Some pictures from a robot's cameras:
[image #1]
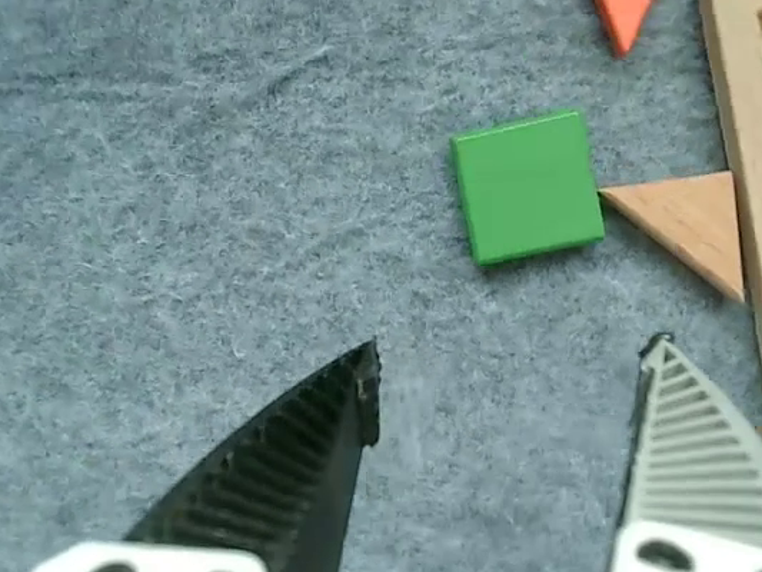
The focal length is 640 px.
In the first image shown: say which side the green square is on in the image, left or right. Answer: right
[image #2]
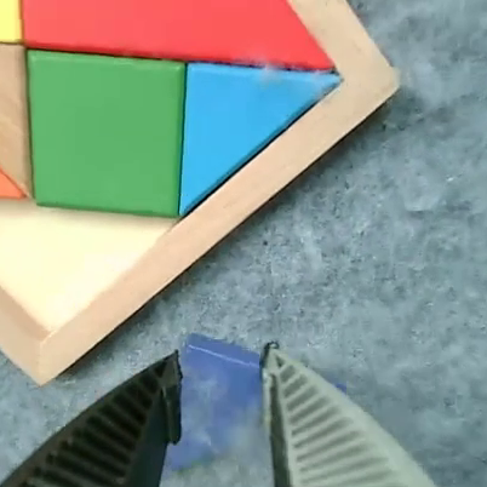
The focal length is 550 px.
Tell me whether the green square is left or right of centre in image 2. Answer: left
